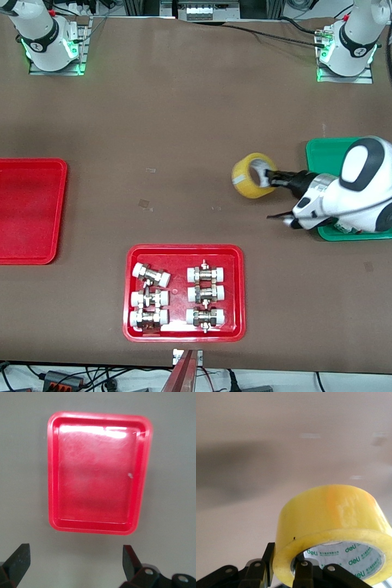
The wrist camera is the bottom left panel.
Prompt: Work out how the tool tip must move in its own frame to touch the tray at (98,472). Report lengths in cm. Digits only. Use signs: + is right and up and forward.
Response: (4.3, 7.7, 30.3)

